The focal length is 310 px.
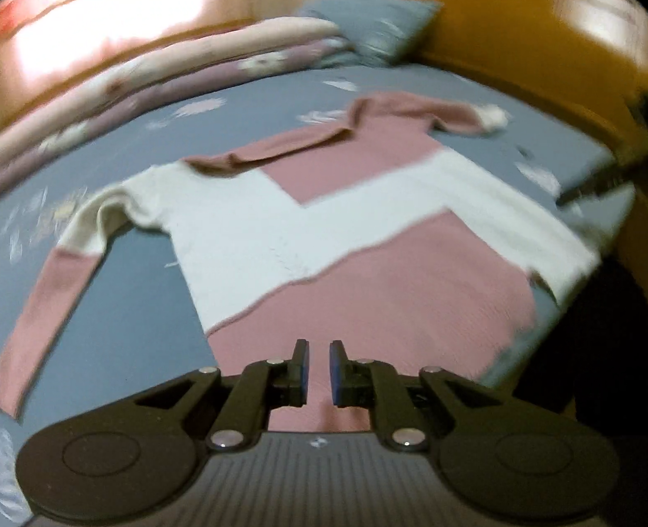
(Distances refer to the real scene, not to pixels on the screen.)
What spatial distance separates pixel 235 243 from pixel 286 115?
405 mm

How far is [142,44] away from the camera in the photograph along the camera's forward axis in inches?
59.23

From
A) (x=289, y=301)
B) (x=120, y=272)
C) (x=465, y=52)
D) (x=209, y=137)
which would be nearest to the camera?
(x=289, y=301)

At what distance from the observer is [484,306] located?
0.811 ft

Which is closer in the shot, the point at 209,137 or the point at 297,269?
the point at 297,269

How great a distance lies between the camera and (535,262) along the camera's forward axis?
0.922 feet

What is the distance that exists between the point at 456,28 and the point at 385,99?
2.334ft

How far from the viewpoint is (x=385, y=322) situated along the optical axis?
0.240 m

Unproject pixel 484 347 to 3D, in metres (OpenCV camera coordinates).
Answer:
(0.130, 0.066, 0.220)

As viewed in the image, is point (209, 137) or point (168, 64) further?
point (168, 64)

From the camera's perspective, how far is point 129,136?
0.632 meters

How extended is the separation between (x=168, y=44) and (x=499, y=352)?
2541 mm

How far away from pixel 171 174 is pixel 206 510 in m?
0.413

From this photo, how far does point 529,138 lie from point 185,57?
988 mm

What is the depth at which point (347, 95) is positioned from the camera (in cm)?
69.0

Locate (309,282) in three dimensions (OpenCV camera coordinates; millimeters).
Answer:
(-13, 17, 269)

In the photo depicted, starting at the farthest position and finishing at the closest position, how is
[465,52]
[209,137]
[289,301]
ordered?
1. [465,52]
2. [209,137]
3. [289,301]

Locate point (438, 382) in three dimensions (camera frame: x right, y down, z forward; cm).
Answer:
(3.6, 3.6, 8.6)

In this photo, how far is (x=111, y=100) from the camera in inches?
27.38

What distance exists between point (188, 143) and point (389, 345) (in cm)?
53.0

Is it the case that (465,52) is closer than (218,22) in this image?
Yes

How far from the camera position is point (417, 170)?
0.401 m

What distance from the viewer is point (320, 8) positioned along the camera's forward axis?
0.990m
